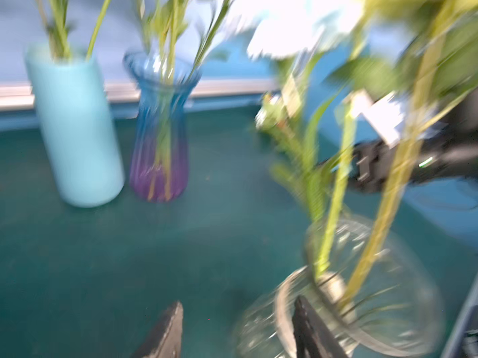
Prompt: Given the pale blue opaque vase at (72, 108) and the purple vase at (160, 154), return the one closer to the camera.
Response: the pale blue opaque vase

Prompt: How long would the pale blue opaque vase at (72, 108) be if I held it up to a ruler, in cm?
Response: approx. 20.6 cm

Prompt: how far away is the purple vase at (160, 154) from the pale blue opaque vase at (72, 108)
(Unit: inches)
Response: approx. 4.7 in

